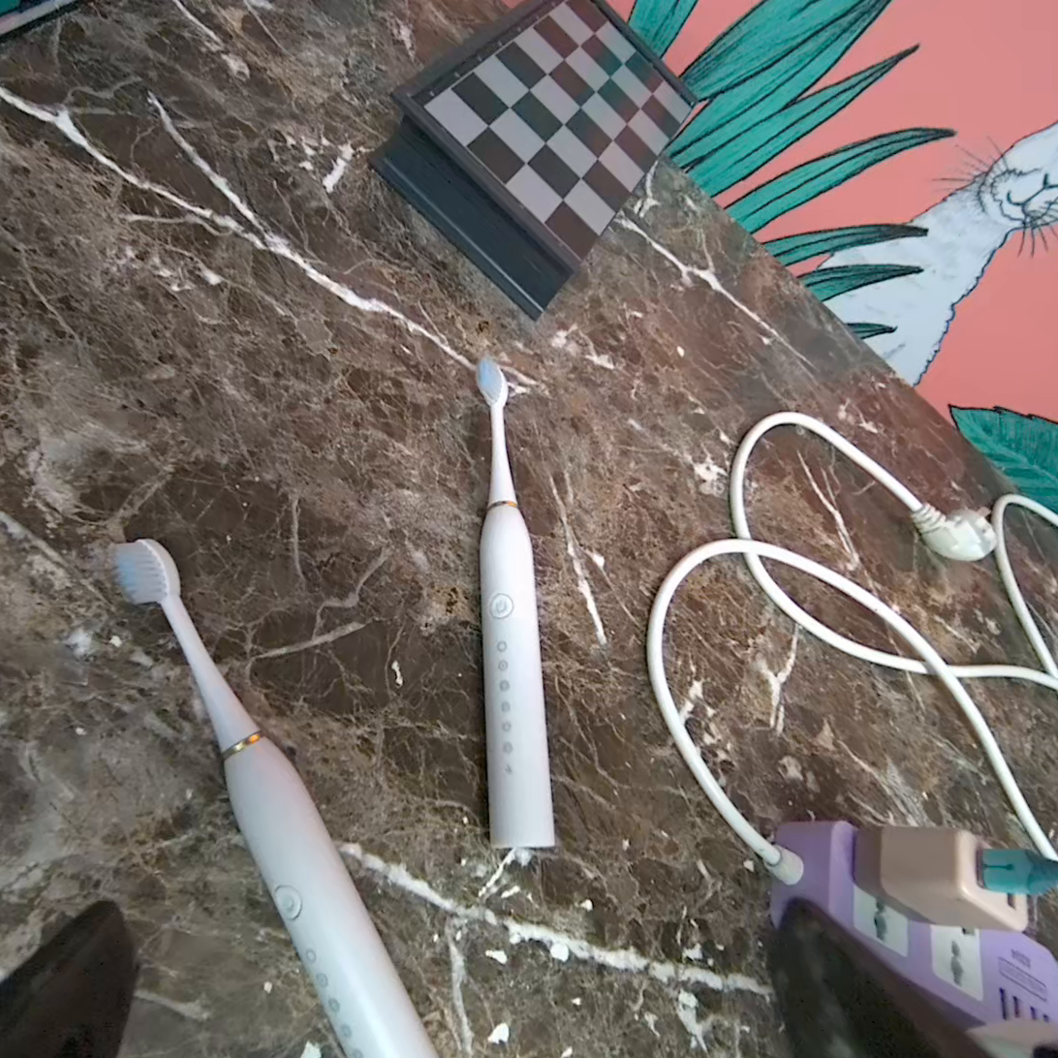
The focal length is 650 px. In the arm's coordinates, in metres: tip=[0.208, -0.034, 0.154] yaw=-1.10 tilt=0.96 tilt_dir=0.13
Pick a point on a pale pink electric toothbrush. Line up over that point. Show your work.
Pale pink electric toothbrush: at (376, 1023)
Where the gripper would land: (255, 900)
Gap right in the picture ≈ 0.036 m
Gap up in the picture ≈ -0.032 m
Picture right, in the arm's axes = (cos(yaw), sin(yaw)) = (cos(-1.10), sin(-1.10)) = (0.454, -0.891)
Picture up, in the arm's axes = (-sin(yaw), cos(yaw)) = (0.891, 0.454)
Move = gap right × picture right + gap up × picture up = 0.036 × (0.454, -0.891) + (-0.032) × (0.891, 0.454) = (-0.012, -0.047) m
Target = tip + move = (0.208, -0.034) + (-0.012, -0.047) = (0.196, -0.081) m
Length of the move = √((-0.012)² + (-0.047)²) = 0.049 m
Already lined up (within 0.02 m)? 0.049 ≥ 0.02, so no
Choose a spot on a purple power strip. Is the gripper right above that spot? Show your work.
Purple power strip: at (989, 975)
Where the gripper would land: (255, 900)
Gap right in the picture ≈ 0.334 m
Gap up in the picture ≈ -0.033 m
Picture right, in the arm's axes = (cos(yaw), sin(yaw)) = (cos(-1.10), sin(-1.10)) = (0.454, -0.891)
Picture up, in the arm's axes = (-sin(yaw), cos(yaw)) = (0.891, 0.454)
Move = gap right × picture right + gap up × picture up = 0.334 × (0.454, -0.891) + (-0.033) × (0.891, 0.454) = (0.122, -0.313) m
Target = tip + move = (0.208, -0.034) + (0.122, -0.313) = (0.330, -0.347) m
Length of the move = √(0.122² + (-0.313)²) = 0.336 m
Lined up (within 0.02 m)? 0.336 ≥ 0.02, so no
